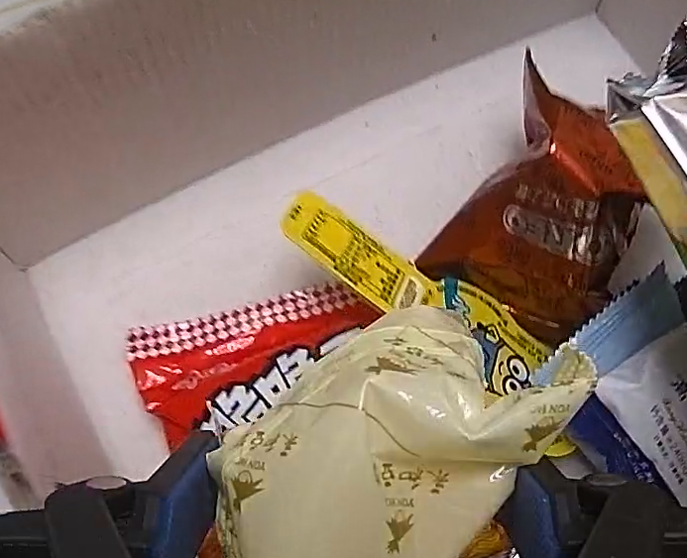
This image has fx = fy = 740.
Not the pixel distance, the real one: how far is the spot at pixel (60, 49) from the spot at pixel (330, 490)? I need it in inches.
5.5
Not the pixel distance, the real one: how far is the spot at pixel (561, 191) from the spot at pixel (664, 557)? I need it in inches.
6.0
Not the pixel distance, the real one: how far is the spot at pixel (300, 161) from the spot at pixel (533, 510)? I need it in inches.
7.7
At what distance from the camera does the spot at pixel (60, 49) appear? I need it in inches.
7.3
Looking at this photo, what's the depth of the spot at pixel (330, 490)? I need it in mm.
119
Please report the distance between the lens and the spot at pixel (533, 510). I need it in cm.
11.4
